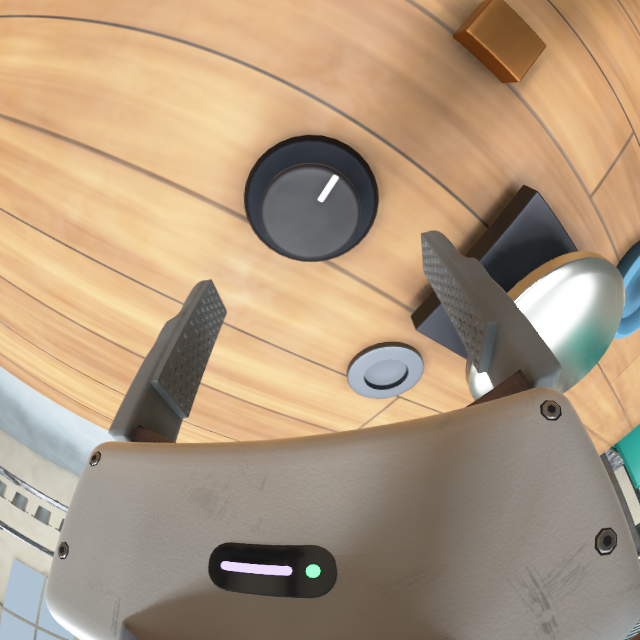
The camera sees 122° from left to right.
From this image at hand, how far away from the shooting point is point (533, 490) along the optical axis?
0.098ft

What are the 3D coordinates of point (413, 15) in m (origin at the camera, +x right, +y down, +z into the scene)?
(0.066, -0.216, 0.126)

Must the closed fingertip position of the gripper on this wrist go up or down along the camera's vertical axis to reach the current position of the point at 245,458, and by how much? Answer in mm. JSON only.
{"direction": "down", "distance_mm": 46}

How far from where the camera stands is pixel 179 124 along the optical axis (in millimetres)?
176

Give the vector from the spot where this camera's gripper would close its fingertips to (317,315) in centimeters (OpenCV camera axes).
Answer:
(-0.1, 1.8, 14.4)

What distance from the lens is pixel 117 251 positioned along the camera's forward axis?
239 mm

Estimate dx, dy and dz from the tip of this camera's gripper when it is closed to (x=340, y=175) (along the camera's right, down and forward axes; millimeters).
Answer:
(15, -68, 29)

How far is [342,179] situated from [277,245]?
6.3 centimetres

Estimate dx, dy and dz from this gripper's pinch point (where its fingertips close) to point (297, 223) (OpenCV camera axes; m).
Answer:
(-0.013, -0.042, 0.047)

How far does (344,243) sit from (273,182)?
0.063m

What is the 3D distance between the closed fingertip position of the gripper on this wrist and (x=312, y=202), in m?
0.066

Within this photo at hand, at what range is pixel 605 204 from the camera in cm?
20.0

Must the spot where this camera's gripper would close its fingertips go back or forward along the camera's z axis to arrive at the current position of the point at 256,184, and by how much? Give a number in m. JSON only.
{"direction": "forward", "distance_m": 0.056}

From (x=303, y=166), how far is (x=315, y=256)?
0.064 metres

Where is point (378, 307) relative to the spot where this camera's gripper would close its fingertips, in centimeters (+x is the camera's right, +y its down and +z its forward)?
(5.8, 1.1, 13.8)

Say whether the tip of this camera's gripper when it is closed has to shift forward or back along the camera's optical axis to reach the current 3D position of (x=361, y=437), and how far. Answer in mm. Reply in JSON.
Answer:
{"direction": "back", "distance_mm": 98}

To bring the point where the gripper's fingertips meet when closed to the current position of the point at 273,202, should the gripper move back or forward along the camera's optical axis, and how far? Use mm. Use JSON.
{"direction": "forward", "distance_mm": 38}

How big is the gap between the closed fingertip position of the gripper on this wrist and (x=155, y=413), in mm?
95

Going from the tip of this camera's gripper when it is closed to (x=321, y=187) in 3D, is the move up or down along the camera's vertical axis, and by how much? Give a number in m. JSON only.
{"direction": "up", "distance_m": 0.061}

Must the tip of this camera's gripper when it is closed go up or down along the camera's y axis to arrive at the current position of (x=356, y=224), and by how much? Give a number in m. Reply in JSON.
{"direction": "up", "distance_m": 0.041}
